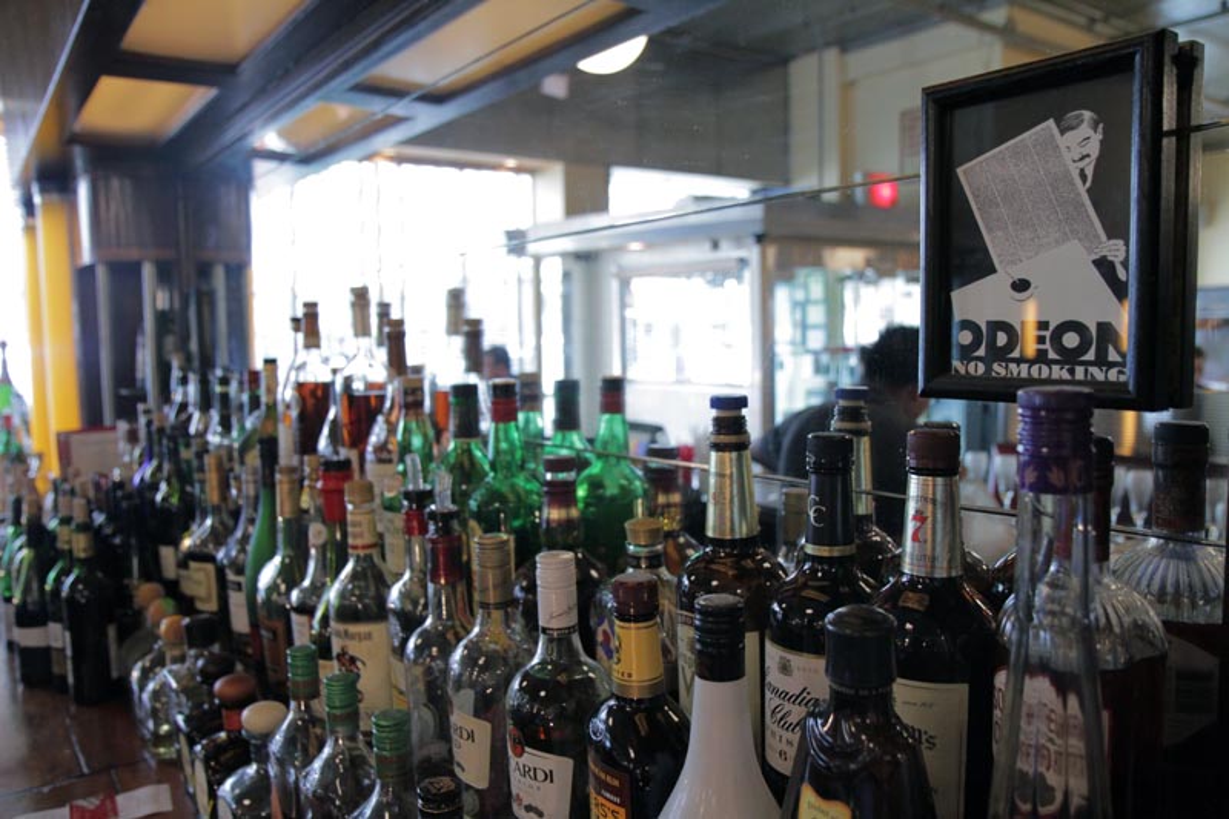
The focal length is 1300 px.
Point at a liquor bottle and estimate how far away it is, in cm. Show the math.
Location: (944, 633)
Edge pixels: (925, 431), (959, 818)
Size in the image = √((959 - 925)² + (818 - 431)²) = 388 px
True size ≈ 25.6 cm
Depth = focal length × true size / size in the image = 1300 × 25.6 / 388 = 85.8 cm
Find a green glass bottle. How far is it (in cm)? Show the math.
Location: (610, 483)
Edge pixels: (607, 569), (615, 375)
Size in the image = √((615 - 607)² + (569 - 375)²) = 194 px
True size ≈ 21.6 cm
Depth = focal length × true size / size in the image = 1300 × 21.6 / 194 = 144.7 cm
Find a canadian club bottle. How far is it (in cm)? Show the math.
Location: (810, 604)
Edge pixels: (773, 795), (844, 435)
Size in the image = √((844 - 773)² + (795 - 435)²) = 367 px
True size ≈ 25.5 cm
Depth = focal length × true size / size in the image = 1300 × 25.5 / 367 = 90.3 cm
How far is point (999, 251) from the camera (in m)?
0.96
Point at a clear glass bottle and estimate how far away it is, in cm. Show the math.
Location: (486, 681)
Edge pixels: (480, 816), (495, 533)
Size in the image = √((495 - 480)² + (816 - 533)²) = 283 px
True size ≈ 23.8 cm
Depth = focal length × true size / size in the image = 1300 × 23.8 / 283 = 109.3 cm
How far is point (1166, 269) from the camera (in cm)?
88.1
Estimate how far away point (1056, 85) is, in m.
0.93
